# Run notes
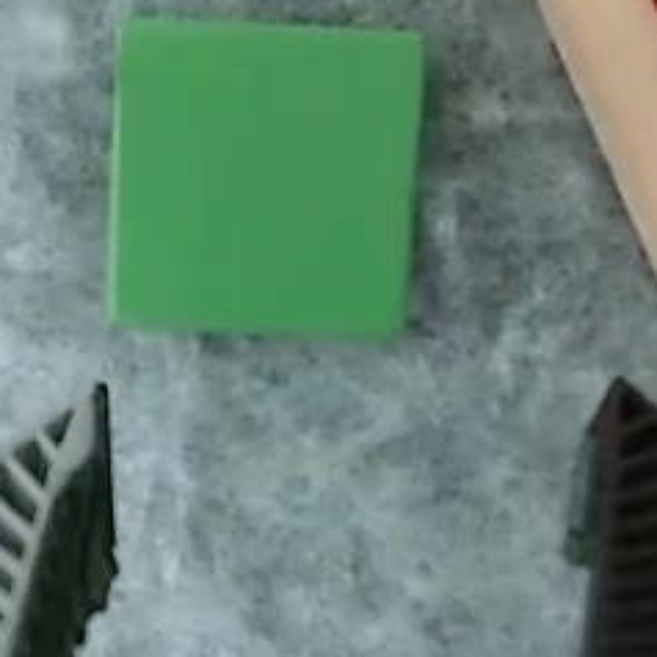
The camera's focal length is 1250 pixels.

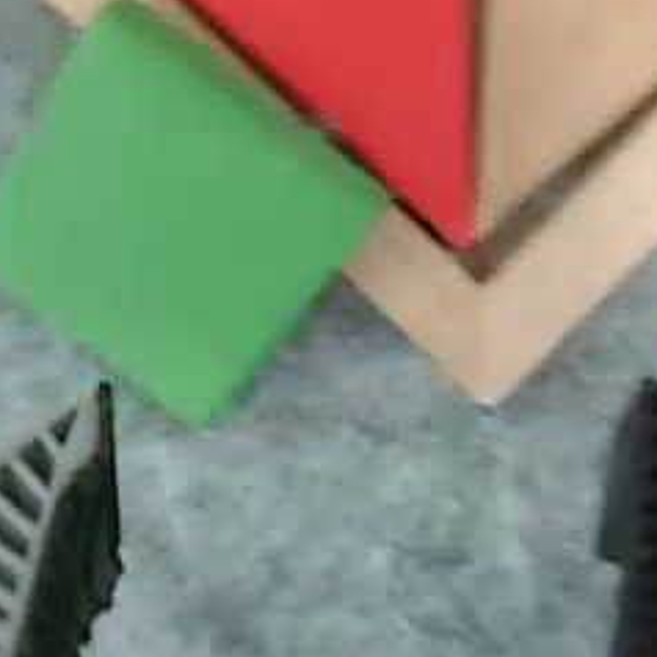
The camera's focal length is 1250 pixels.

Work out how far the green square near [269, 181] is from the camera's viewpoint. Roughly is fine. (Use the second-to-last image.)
Approximately 132 mm.
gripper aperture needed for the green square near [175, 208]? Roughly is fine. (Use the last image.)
Roughly 34 mm.
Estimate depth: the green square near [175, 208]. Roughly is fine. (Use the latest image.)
Maybe 129 mm.
